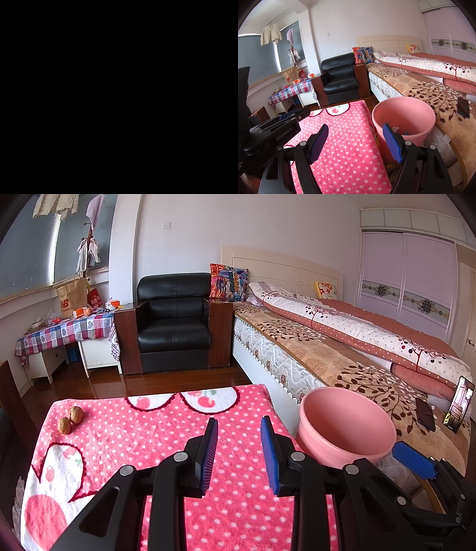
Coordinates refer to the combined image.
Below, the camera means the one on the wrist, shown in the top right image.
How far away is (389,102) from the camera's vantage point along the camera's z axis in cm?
36.3

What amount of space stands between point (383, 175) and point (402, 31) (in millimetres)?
2601

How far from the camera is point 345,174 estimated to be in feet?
0.54

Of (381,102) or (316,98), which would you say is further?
(316,98)

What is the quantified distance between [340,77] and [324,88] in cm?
37.5

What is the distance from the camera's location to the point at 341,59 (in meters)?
1.71

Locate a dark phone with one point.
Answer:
(463, 106)

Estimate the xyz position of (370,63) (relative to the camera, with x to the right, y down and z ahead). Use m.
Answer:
(0.270, -0.732, 1.662)

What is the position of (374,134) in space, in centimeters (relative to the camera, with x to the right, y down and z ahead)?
(6.4, 11.6, 29.8)

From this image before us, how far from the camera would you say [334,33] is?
5.203ft

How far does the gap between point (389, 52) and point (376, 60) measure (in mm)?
301

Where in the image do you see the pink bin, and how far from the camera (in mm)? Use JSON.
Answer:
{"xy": [404, 113], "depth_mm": 363}

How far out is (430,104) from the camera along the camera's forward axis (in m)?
0.29

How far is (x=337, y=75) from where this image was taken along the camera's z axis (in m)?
1.72

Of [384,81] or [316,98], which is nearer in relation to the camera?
[384,81]

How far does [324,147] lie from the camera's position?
0.25 metres

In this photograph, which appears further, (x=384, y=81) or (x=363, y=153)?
(x=384, y=81)

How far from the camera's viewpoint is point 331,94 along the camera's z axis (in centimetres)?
145.1

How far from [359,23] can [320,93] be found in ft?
5.78
